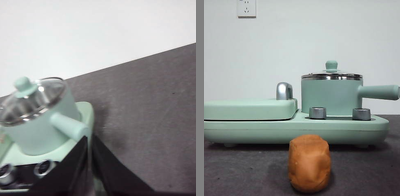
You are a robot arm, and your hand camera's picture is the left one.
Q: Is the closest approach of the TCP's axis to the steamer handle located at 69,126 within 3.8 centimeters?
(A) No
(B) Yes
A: A
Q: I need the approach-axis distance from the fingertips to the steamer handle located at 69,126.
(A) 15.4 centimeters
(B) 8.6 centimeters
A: A
